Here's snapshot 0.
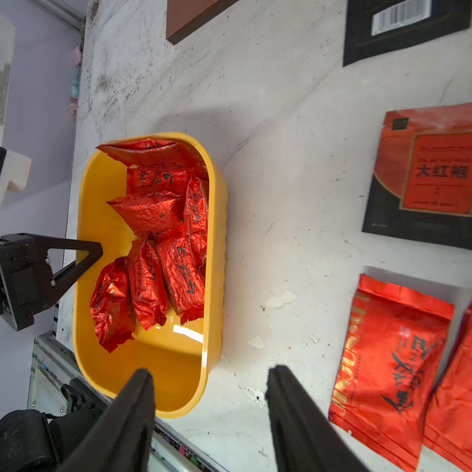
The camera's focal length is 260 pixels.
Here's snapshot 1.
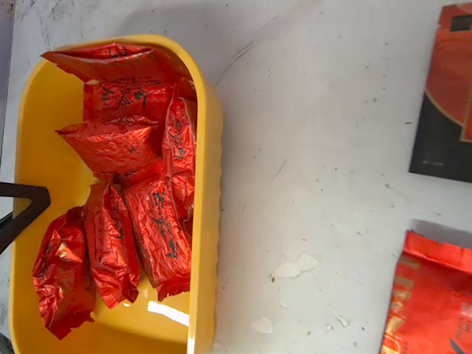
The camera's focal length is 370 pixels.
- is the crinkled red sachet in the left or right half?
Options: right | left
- left
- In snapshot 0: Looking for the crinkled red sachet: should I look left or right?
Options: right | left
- left
